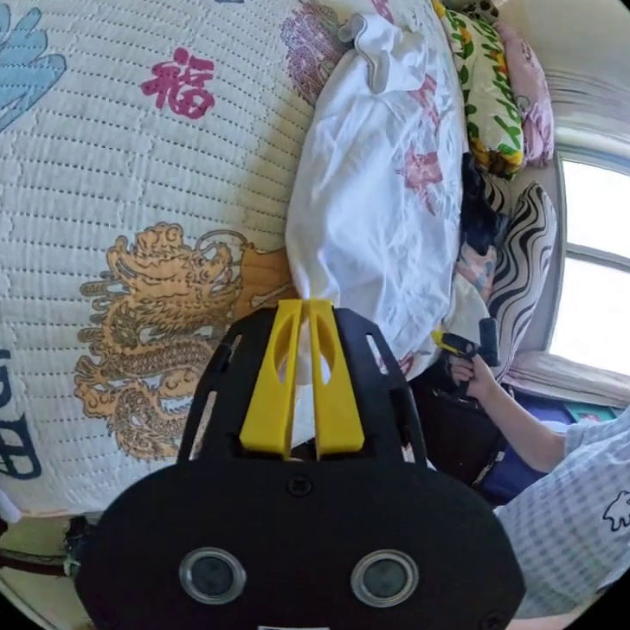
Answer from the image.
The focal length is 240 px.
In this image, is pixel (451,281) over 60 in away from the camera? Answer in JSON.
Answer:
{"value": false}
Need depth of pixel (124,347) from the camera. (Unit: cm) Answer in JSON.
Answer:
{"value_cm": 12.7}
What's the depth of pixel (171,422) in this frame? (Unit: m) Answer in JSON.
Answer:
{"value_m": 0.157}
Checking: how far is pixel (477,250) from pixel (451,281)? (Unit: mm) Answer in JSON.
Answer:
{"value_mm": 207}
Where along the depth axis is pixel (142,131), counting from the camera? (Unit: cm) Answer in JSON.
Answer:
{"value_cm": 9.8}
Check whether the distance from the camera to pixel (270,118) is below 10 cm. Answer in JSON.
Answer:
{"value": false}
